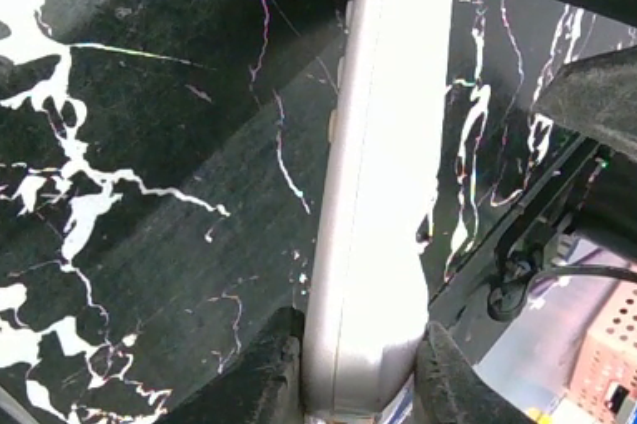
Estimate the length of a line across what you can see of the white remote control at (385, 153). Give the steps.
True size ≈ 2.1 cm
Edge pixels: (333, 146), (438, 160)
Size in the image = √((438 - 333)² + (160 - 146)²) = 106 px
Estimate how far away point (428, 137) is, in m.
0.142
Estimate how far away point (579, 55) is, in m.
0.376
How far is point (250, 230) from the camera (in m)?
0.216
